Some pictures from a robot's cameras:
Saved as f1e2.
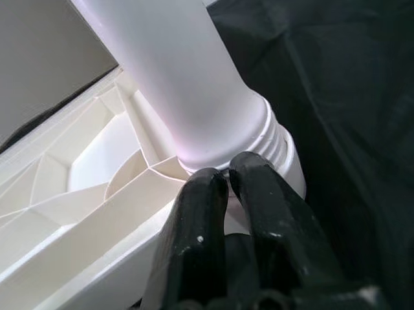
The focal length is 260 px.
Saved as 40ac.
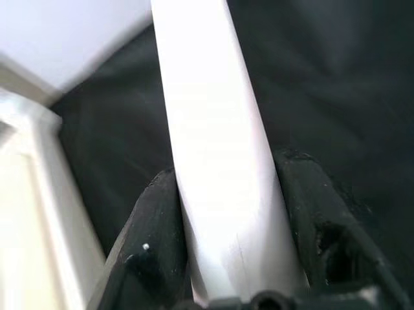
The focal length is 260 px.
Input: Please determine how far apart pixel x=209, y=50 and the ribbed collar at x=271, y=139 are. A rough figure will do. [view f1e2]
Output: Approx. 4 cm
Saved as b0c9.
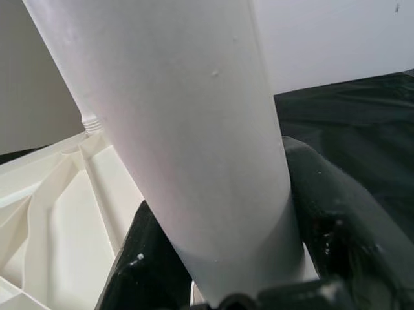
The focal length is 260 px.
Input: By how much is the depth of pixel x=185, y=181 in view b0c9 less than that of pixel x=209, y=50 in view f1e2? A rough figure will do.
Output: 4 cm
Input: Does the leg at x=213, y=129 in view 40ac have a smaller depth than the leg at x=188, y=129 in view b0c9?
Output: No
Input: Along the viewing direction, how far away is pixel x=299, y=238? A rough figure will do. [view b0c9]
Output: Approx. 7 cm
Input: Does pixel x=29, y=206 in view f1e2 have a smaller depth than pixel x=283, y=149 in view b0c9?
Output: No
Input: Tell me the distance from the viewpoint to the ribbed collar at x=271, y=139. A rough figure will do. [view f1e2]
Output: Approx. 11 cm
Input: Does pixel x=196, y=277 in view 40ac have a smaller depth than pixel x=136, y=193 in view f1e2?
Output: Yes
